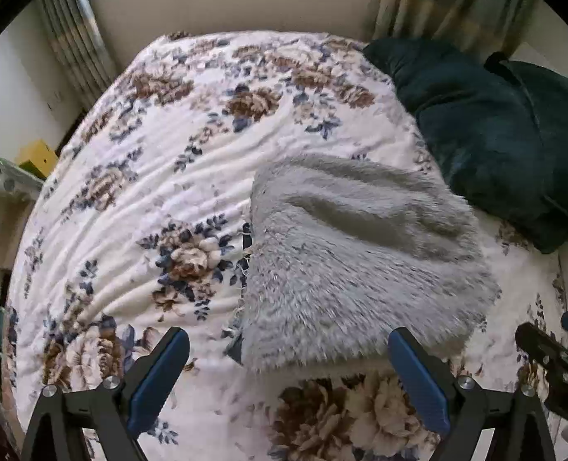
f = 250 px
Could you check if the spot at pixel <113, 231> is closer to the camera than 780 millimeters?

Yep

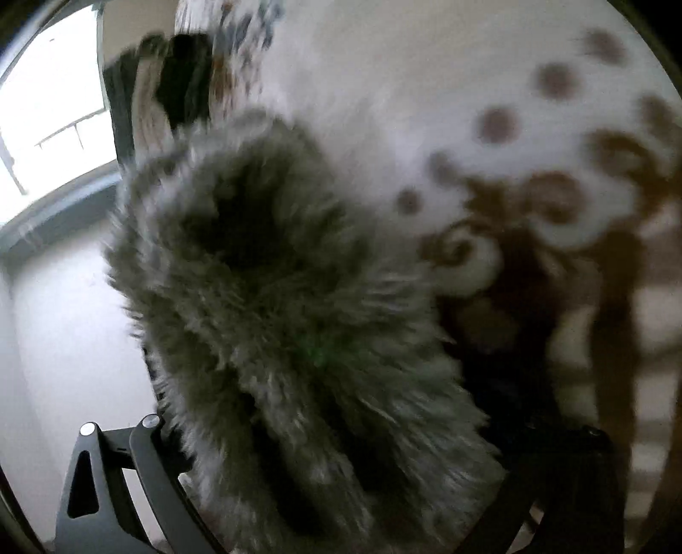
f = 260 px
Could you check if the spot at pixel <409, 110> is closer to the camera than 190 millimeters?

Yep

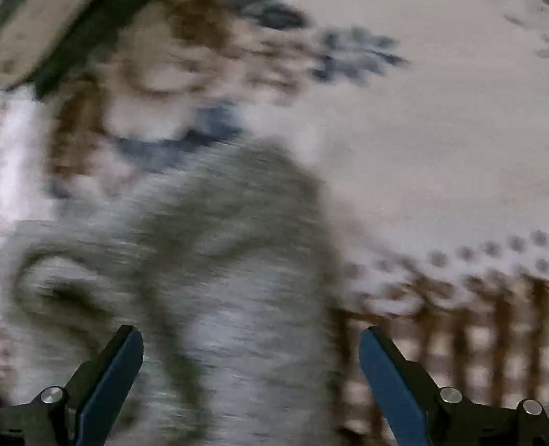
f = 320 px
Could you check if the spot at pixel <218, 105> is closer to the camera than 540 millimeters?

Yep

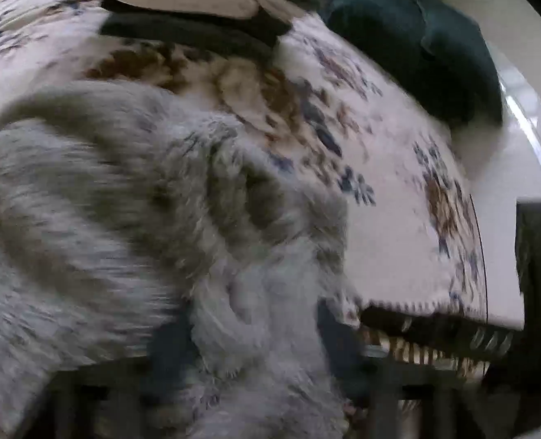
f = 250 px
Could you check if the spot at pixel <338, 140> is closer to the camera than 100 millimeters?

Nope

